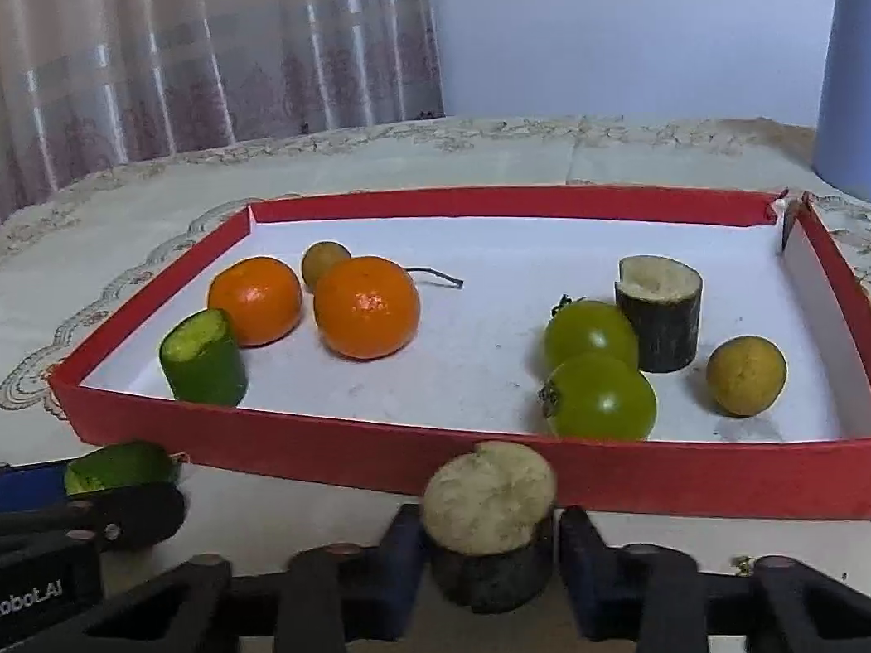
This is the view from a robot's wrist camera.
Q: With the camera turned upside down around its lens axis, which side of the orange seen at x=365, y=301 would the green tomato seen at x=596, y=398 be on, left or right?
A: Left
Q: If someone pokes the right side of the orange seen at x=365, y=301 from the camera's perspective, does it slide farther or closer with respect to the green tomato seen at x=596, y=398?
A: Farther
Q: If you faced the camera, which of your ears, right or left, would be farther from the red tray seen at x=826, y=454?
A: Right
